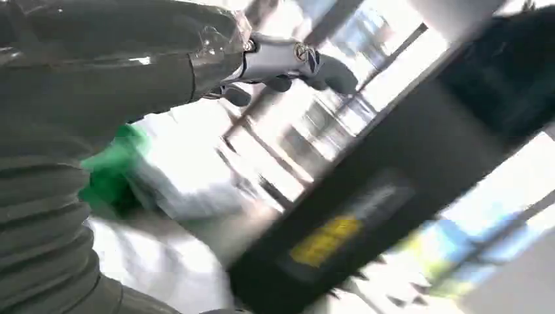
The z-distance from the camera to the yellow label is 15.7 inches.
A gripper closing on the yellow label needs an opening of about 1.6 inches.
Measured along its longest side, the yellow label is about 4.0 inches.
